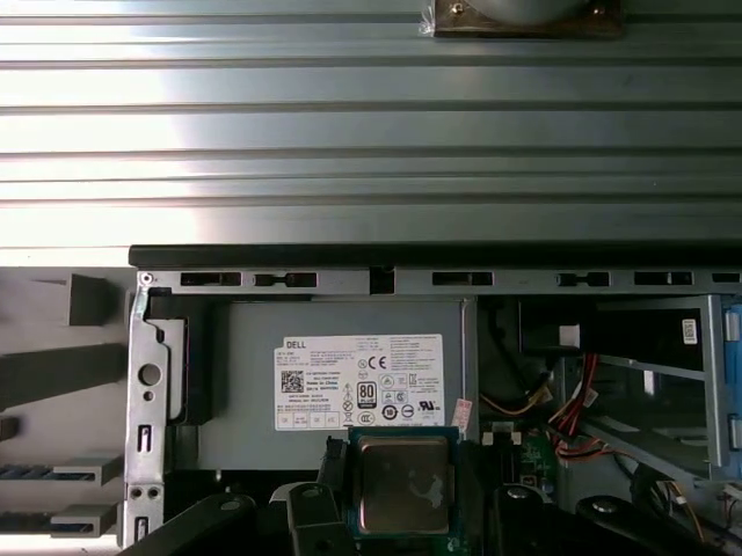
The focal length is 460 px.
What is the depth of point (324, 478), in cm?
12.3
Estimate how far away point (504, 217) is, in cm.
37.9
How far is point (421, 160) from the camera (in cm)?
38.1
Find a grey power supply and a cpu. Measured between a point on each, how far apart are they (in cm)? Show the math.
Grey power supply: at (348, 346), depth ≈ 21.1 cm
Cpu: at (404, 484), depth ≈ 15.1 cm
Offset in the image plane ≈ 4.3 cm
Depth offset = 21.1 - 15.1 = 6.0 cm
Straight-line distance = √(offset in the image plane² + depth offset²) = √(4.3² + 6.0²) = 7.4 cm
